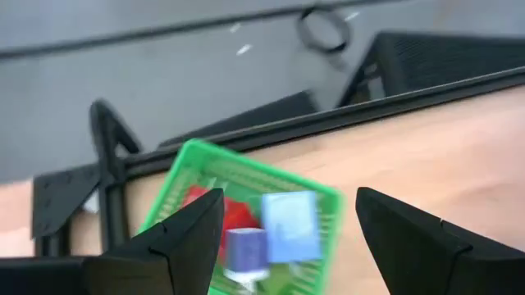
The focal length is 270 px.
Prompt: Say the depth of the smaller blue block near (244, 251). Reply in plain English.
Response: The smaller blue block near (244, 251) has a depth from the camera of 19.6 centimetres.

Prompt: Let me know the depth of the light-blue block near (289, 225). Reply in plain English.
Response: In this image, the depth of the light-blue block near (289, 225) is roughly 21.5 centimetres.

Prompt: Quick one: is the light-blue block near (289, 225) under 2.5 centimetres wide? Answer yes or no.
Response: No.

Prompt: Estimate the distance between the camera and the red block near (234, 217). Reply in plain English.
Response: By my estimate, the red block near (234, 217) is 22.5 centimetres from the camera.

